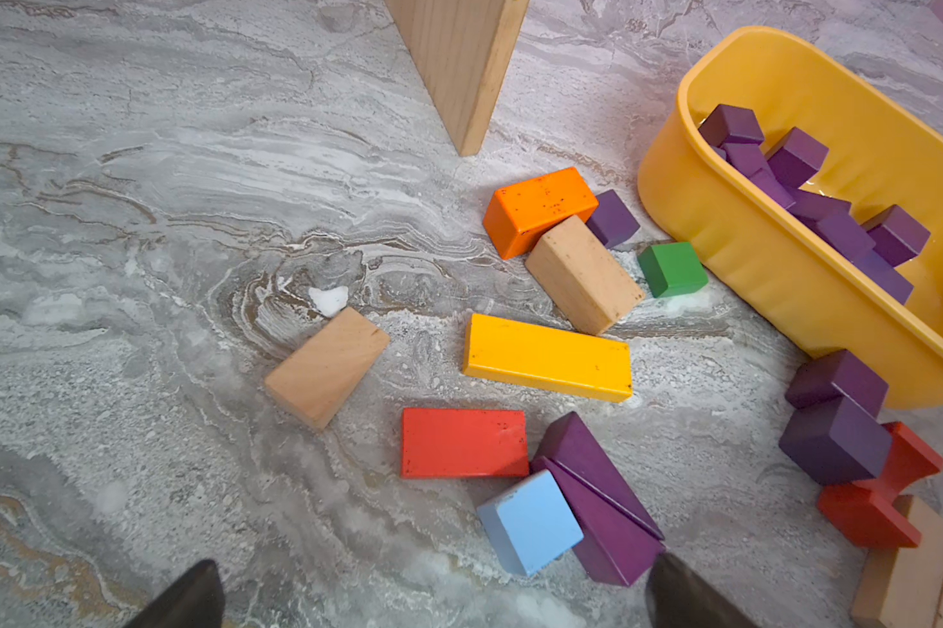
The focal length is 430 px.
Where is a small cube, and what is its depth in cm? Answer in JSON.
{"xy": [529, 523], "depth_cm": 18.1}
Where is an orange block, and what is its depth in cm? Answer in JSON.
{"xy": [534, 204], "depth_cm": 25.0}
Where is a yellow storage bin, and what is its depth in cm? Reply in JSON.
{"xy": [718, 213], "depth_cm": 25.4}
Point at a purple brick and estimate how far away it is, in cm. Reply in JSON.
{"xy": [834, 440], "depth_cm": 22.4}
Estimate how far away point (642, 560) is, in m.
0.184
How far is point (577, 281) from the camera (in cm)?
23.7
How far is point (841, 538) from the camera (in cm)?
23.6
